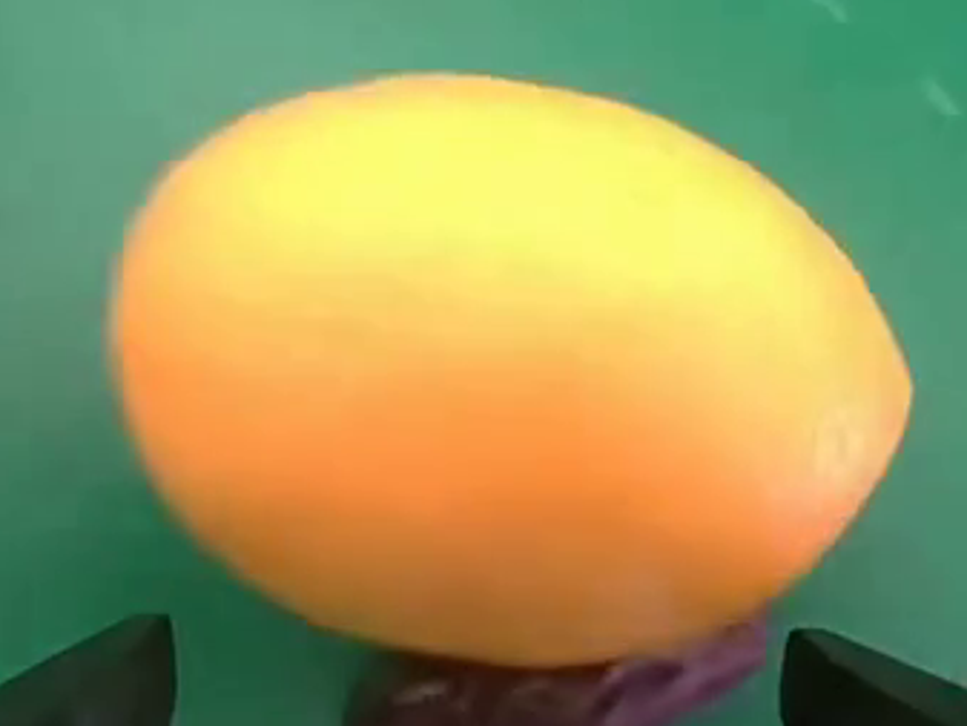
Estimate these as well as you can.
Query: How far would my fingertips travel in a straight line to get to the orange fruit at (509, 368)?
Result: 1.7 inches
